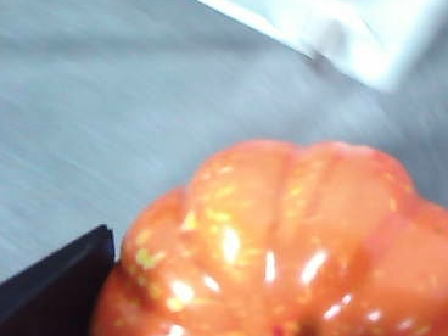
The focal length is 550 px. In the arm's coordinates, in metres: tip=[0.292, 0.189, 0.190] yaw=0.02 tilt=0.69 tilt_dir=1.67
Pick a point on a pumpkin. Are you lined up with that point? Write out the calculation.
Pumpkin: at (300, 287)
Spot straight below the gripper: (296, 242)
Error right in the picture ~ 0.003 m
Error up in the picture ~ -0.010 m
Picture right, in the arm's axes = (cos(yaw), sin(yaw)) = (cos(0.02), sin(0.02)) = (1.000, 0.020)
Picture up, in the arm's axes = (-sin(yaw), cos(yaw)) = (-0.020, 1.000)
Move = error right * picture right + error up * picture up = 0.003 * (1.000, 0.020) + (-0.010) * (-0.020, 1.000) = (0.003, -0.010) m
Goal = tip + move = (0.292, 0.189) + (0.003, -0.010) = (0.295, 0.179) m
Distance to move = sqrt(0.003**2 + (-0.010)**2) = 0.010 m
Lined up (within 0.02 m)? 0.010 < 0.02, so yes
